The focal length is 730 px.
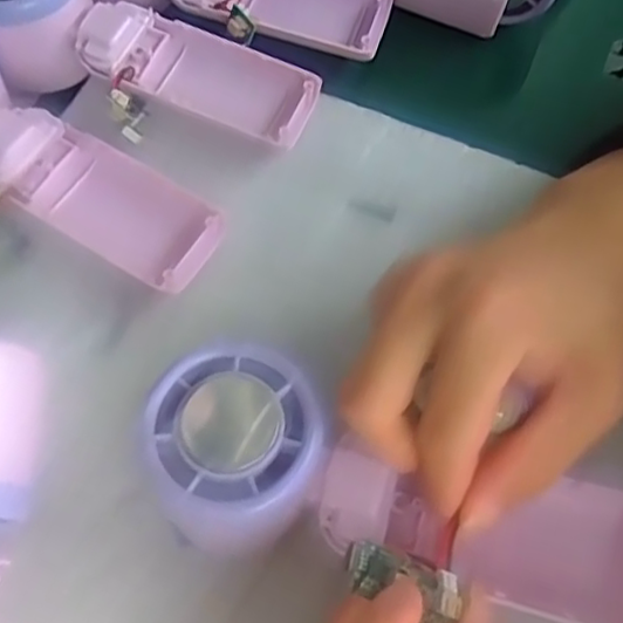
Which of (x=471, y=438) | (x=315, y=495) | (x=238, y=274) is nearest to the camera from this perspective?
(x=471, y=438)

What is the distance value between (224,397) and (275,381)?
0.017 metres

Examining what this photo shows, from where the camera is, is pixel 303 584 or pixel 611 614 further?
pixel 303 584

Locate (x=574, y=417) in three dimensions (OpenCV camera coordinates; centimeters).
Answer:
(7.6, 3.0, 21.5)

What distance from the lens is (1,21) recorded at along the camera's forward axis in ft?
0.991

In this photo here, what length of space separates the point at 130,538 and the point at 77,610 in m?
0.027

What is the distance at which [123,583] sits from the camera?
0.836ft

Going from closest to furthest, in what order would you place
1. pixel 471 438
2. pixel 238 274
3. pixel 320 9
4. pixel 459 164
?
pixel 471 438 < pixel 238 274 < pixel 459 164 < pixel 320 9

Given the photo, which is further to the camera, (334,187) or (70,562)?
(334,187)

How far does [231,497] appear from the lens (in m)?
0.214

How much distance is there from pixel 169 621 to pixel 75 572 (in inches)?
1.43

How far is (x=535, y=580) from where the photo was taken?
0.229 m

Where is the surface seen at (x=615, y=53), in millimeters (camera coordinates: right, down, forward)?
(156, -133, 369)

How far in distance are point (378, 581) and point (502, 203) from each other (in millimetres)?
177

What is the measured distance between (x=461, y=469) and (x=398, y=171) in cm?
15.2

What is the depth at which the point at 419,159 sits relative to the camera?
1.070ft

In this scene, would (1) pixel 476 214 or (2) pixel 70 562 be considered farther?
(1) pixel 476 214

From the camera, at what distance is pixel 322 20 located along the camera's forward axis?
14.54 inches

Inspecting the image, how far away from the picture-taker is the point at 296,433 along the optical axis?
8.89 inches

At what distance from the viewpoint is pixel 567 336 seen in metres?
0.214

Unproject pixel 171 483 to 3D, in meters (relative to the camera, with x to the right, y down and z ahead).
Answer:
(-0.041, 0.049, 0.216)

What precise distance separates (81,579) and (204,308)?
103 mm

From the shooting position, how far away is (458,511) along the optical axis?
0.735 ft
